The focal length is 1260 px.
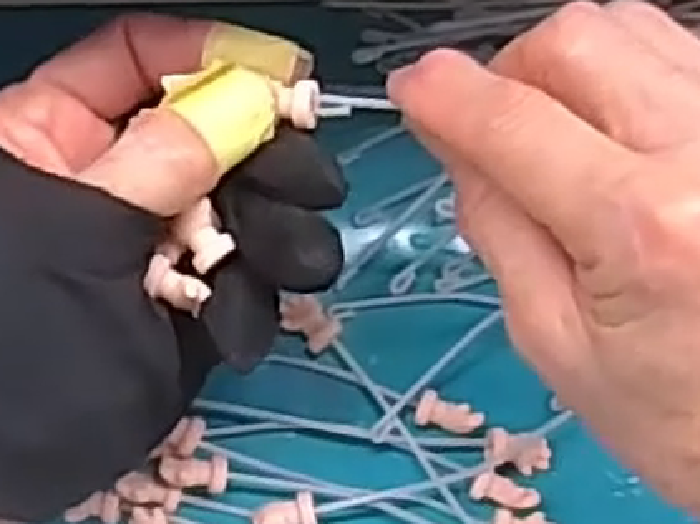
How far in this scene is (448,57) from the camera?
280 millimetres

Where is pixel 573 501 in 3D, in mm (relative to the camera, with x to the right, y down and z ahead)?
(65, 70, 371)

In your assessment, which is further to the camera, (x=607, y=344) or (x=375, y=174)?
(x=375, y=174)

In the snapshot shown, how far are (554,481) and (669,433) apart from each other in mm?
110

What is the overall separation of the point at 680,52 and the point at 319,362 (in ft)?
0.479

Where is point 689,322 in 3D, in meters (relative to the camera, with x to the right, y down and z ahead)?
(0.065, 0.012, 0.250)

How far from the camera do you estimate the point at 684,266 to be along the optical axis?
24.2cm

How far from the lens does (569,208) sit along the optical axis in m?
0.253

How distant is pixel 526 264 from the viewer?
0.908 feet

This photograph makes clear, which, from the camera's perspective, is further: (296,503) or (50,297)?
(296,503)

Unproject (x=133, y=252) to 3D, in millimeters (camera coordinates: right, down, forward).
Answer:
(-48, -2, 277)

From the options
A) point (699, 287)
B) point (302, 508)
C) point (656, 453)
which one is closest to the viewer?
point (699, 287)

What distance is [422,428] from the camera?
14.65 inches

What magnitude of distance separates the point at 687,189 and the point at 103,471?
139 mm

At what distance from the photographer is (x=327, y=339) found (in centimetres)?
36.9

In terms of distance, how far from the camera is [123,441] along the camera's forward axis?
0.282 meters

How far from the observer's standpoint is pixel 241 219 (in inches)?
11.48

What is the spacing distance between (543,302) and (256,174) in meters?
0.072

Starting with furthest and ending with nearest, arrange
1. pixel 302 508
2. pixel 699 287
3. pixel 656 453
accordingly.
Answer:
1. pixel 302 508
2. pixel 656 453
3. pixel 699 287

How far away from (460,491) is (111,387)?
12.8 cm

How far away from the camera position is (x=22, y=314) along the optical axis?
267 mm

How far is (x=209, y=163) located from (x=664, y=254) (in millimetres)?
101
